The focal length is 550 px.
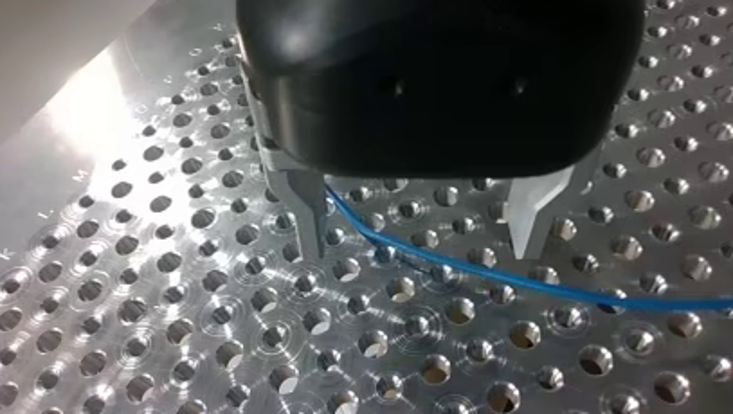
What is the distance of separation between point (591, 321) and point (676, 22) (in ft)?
0.481

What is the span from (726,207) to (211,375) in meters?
0.172

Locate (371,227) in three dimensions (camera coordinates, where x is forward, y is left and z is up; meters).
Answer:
(0.192, -0.002, -0.007)

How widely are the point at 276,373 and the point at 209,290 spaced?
40 millimetres

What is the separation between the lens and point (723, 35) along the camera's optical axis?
22.2 cm

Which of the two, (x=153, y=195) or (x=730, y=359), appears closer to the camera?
(x=730, y=359)

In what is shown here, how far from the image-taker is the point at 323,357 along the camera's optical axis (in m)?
0.166

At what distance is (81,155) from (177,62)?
63 mm

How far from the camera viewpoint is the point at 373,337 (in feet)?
0.550

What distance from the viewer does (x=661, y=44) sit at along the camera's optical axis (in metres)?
0.224

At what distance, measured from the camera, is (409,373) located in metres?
0.159

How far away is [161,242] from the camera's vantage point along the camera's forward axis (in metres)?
0.202

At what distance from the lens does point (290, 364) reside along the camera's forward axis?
0.546ft

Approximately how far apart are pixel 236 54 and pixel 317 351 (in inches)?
6.09

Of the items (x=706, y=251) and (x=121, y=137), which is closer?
(x=706, y=251)

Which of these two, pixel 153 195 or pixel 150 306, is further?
pixel 153 195

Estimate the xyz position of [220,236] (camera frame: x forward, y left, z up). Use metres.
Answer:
(0.200, 0.053, -0.011)

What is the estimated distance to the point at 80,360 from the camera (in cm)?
17.8

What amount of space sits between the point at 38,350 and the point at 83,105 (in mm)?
121

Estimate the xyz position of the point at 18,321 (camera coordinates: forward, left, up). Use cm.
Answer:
(19.1, 12.0, -3.9)

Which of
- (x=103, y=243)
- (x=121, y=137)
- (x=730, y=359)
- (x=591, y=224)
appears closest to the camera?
(x=730, y=359)

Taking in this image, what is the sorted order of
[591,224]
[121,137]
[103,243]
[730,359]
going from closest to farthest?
[730,359] < [591,224] < [103,243] < [121,137]

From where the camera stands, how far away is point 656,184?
0.184 meters
